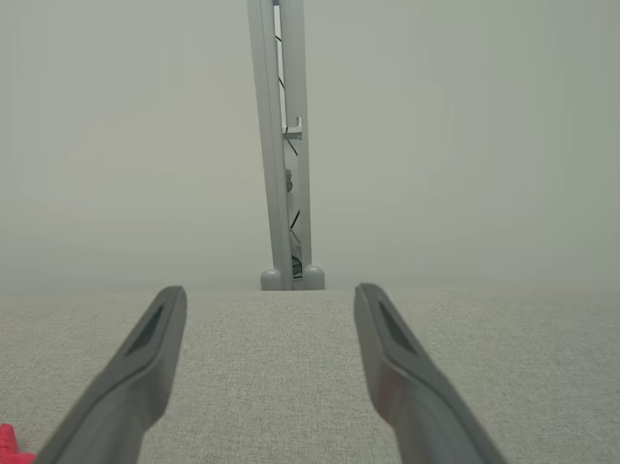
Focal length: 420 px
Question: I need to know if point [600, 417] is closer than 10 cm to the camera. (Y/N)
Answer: N

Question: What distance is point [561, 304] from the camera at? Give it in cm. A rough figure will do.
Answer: around 42 cm

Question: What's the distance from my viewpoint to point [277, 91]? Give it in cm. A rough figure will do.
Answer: around 65 cm

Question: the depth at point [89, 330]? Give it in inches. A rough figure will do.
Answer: around 15 in

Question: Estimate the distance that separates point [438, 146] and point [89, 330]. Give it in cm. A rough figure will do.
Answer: around 56 cm

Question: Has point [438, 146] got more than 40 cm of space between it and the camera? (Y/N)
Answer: Y

